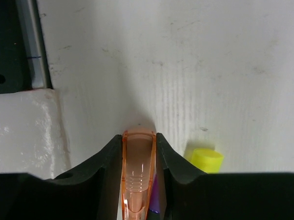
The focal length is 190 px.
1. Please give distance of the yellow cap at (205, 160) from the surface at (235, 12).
11.3cm
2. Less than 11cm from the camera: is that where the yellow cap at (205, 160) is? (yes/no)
No
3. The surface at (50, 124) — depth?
14.3cm
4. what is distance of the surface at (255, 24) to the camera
14.3cm
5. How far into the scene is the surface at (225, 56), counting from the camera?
14.7cm
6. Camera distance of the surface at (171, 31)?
13.7cm
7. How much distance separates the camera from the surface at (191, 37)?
14.0cm
